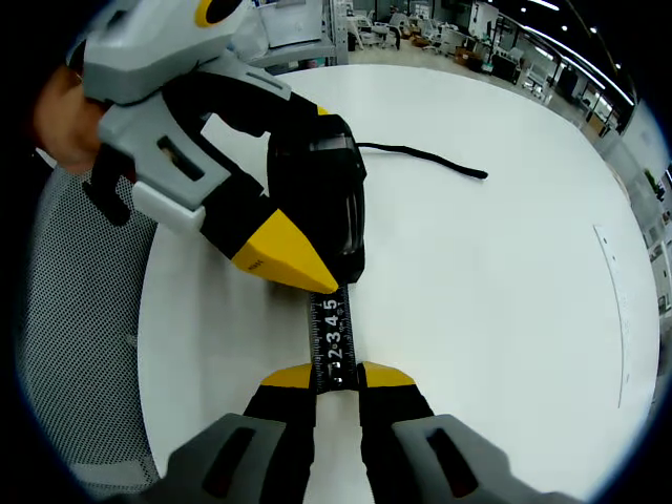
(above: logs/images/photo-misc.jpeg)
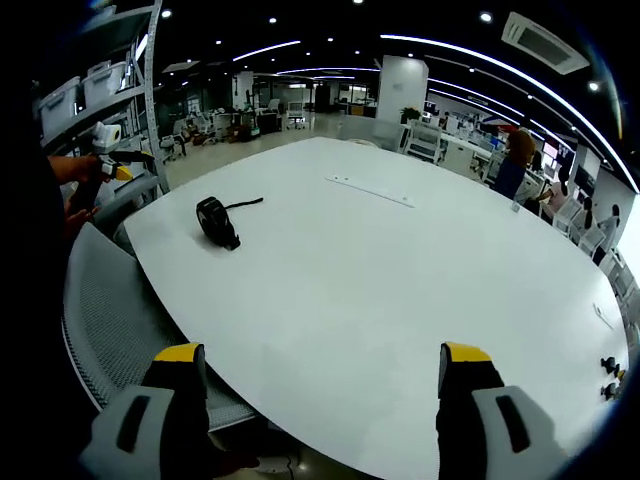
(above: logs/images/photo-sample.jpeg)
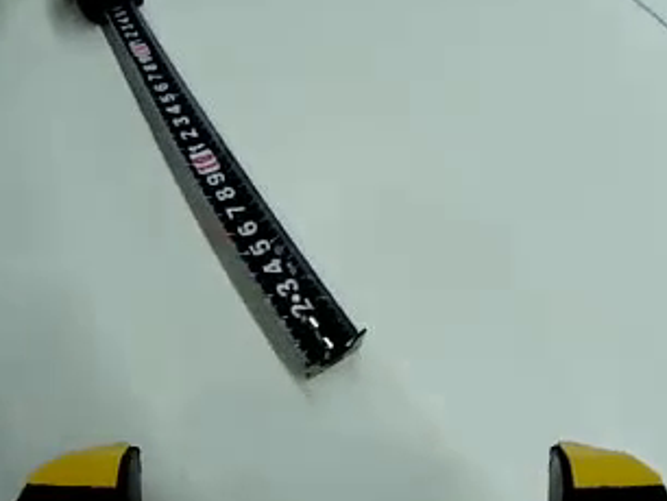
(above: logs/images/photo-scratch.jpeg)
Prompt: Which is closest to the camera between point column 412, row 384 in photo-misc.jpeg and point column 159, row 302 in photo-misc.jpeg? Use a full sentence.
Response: When point column 412, row 384 in photo-misc.jpeg and point column 159, row 302 in photo-misc.jpeg are compared by distance to the camera, the closer is point column 412, row 384 in photo-misc.jpeg.

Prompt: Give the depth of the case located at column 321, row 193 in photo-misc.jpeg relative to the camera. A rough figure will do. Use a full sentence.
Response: The case located at column 321, row 193 in photo-misc.jpeg lies at roughly 9 cm from the camera.

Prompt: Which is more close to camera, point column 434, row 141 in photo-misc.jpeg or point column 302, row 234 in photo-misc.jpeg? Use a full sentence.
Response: Of point column 434, row 141 in photo-misc.jpeg and point column 302, row 234 in photo-misc.jpeg, the camera is closer to point column 302, row 234 in photo-misc.jpeg.

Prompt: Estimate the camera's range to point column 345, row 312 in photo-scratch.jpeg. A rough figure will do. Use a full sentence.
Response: The depth of point column 345, row 312 in photo-scratch.jpeg is 17 cm.

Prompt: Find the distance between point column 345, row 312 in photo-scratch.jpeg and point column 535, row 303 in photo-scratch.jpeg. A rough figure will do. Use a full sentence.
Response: The distance separating point column 345, row 312 in photo-scratch.jpeg and point column 535, row 303 in photo-scratch.jpeg is roughly 9 cm.

